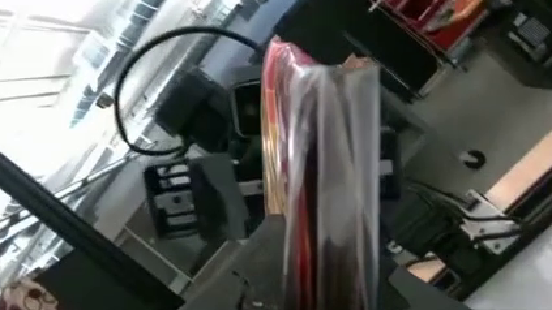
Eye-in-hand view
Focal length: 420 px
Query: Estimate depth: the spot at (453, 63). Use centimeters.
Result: roughly 415.0 cm
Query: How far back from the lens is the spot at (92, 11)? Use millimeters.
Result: roughly 3626 mm
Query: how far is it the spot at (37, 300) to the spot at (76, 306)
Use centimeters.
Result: roughly 27.3 cm
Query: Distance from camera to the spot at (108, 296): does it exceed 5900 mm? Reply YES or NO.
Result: NO
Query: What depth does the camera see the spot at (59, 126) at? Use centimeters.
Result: roughly 392.6 cm
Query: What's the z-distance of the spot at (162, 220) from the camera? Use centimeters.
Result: roughly 29.7 cm
